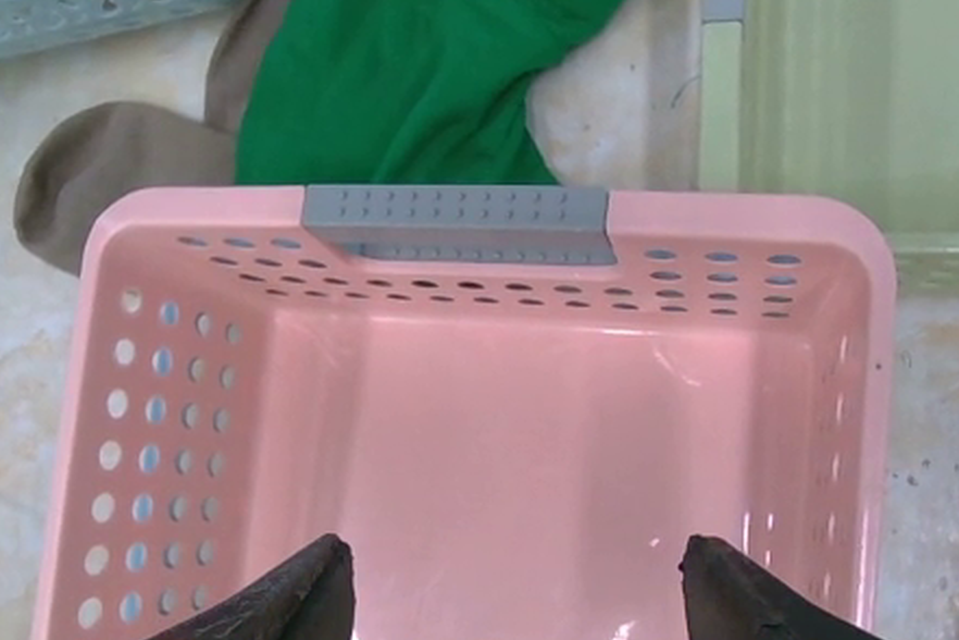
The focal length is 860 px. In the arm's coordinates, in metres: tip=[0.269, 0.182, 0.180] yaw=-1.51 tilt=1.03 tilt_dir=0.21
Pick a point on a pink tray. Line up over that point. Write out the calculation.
Pink tray: at (516, 438)
Spot straight below the gripper: (626, 552)
Error right in the image ~ -0.036 m
Error up in the image ~ 0.037 m
Image right, in the arm's axes = (cos(yaw), sin(yaw)) = (cos(-1.51), sin(-1.51)) = (0.061, -0.998)
Image up, in the arm's axes = (-sin(yaw), cos(yaw)) = (0.998, 0.061)
Move = error right * image right + error up * image up = -0.036 * (0.061, -0.998) + 0.037 * (0.998, 0.061) = (0.035, 0.038) m
New position = tip + move = (0.269, 0.182) + (0.035, 0.038) = (0.304, 0.220) m
Distance to move = sqrt(0.035**2 + 0.038**2) = 0.052 m
Lined up to begin with (within 0.02 m)? 0.052 >= 0.02, so no
